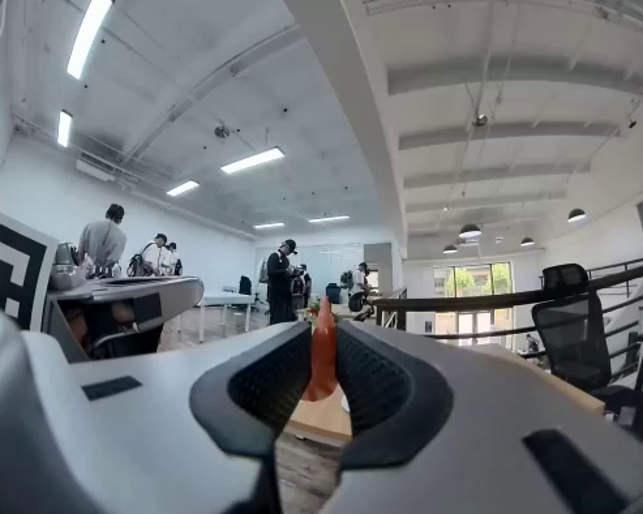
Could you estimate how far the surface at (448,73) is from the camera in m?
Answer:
1.59 metres
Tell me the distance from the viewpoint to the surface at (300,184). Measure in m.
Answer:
4.95 metres
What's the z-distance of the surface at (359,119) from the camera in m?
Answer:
1.08 metres
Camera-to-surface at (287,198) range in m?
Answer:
5.87 metres
